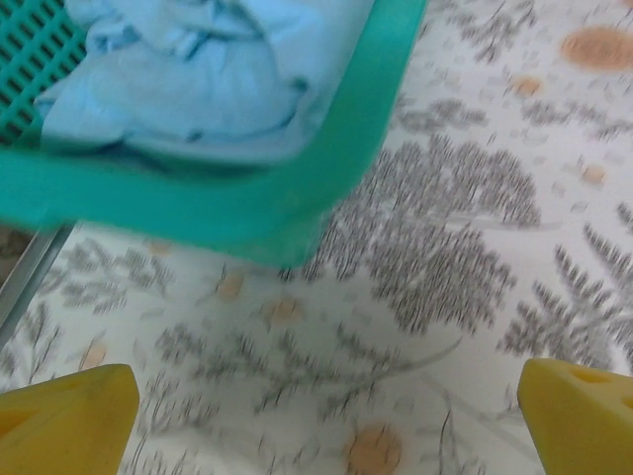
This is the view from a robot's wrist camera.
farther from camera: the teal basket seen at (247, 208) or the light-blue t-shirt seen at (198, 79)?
the light-blue t-shirt
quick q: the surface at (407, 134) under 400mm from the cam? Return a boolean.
true
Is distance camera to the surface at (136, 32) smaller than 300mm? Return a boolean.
true
